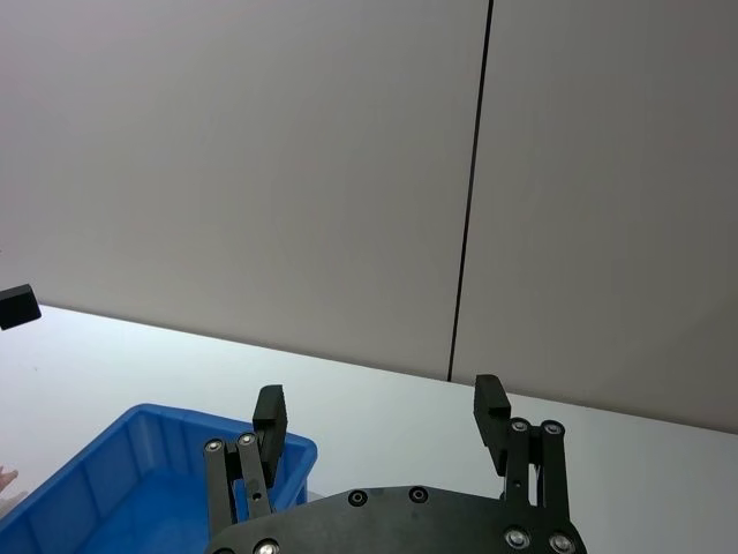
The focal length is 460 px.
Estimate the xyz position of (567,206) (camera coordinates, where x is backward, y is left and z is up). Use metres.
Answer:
(-0.454, -0.202, 0.072)

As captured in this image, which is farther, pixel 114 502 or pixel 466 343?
pixel 466 343

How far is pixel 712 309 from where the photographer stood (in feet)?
1.465

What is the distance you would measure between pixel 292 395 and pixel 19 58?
54.2 cm

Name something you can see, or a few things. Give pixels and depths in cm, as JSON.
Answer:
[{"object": "box", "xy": [126, 461], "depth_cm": 38.6}]

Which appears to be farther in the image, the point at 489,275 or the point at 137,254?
the point at 137,254

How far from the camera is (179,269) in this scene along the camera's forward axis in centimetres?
62.9

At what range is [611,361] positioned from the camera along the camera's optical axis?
1.646ft

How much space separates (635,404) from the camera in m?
0.512

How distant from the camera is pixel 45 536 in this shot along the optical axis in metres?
0.316

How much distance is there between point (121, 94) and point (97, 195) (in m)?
0.148

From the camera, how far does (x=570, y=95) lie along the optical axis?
0.416m

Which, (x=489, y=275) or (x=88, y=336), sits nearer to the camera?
(x=489, y=275)

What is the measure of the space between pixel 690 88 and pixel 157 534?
0.578m

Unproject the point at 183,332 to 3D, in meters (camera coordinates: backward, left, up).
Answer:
(-0.650, 0.263, -0.080)

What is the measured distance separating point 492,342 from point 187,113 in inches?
18.05

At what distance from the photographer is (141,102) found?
0.550 meters

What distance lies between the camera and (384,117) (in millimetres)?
478
